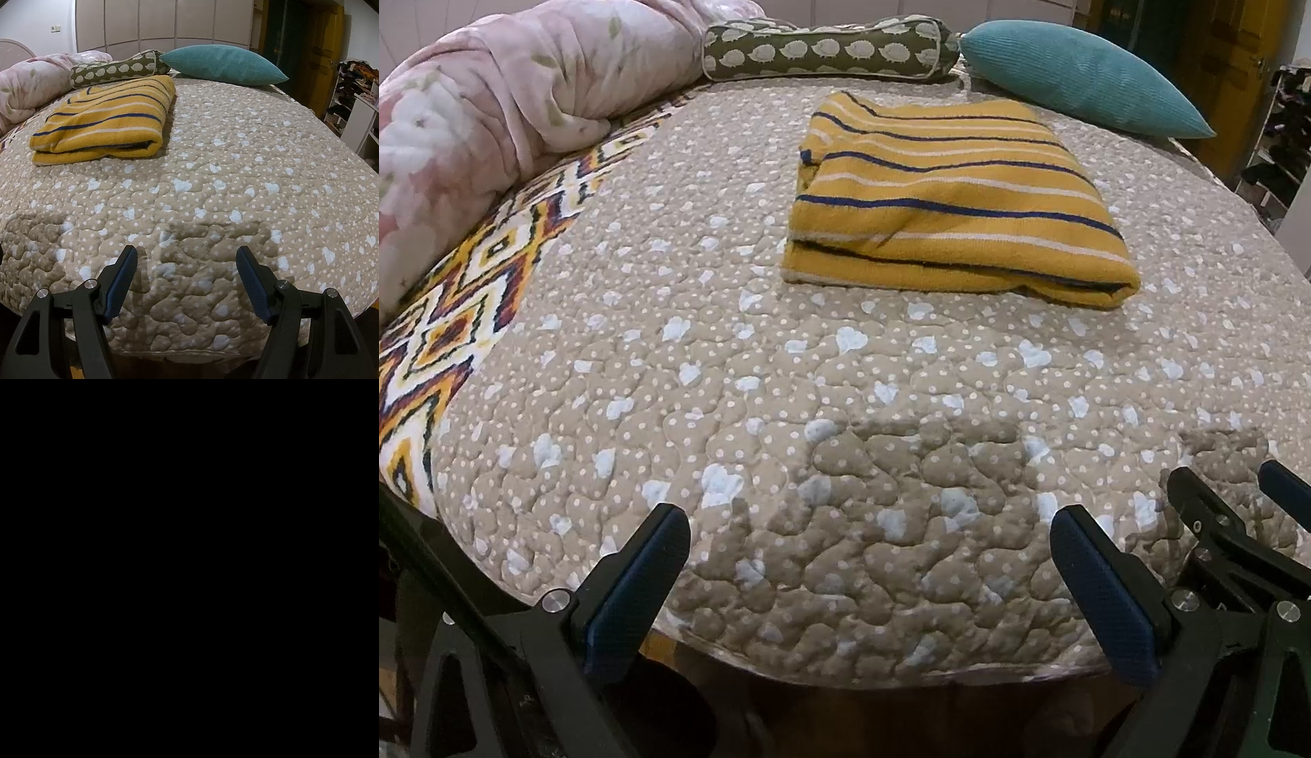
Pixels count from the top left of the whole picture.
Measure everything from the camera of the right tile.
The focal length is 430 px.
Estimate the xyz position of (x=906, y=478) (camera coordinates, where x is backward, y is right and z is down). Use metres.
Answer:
(-0.169, 0.025, 0.040)

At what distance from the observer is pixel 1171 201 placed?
0.353 metres

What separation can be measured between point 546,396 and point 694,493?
107 mm

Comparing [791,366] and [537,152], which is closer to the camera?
[791,366]

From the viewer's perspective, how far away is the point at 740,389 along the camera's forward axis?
194 millimetres

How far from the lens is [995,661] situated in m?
0.135

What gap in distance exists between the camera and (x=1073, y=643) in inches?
5.21

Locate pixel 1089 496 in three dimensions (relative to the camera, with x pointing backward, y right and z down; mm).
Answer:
(-163, 108, 53)

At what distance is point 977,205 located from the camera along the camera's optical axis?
0.226 m

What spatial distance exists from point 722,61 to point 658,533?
2.405 ft

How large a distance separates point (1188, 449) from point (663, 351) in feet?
0.946

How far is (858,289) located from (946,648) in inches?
7.58

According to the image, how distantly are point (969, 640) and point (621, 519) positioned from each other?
0.150m

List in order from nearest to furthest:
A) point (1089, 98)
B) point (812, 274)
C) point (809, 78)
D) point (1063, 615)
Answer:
point (1063, 615) → point (812, 274) → point (1089, 98) → point (809, 78)

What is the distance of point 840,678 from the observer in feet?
0.454

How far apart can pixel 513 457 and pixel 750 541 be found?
0.440 feet

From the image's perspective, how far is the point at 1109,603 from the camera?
2.76 inches

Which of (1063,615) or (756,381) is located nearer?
(1063,615)

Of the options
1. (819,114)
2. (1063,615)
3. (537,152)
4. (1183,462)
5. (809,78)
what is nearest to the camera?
(1063,615)

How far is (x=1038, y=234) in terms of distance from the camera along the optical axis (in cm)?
21.1

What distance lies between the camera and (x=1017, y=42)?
43.1 cm

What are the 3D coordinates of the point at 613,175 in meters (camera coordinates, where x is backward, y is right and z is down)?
(-0.360, -0.243, -0.209)
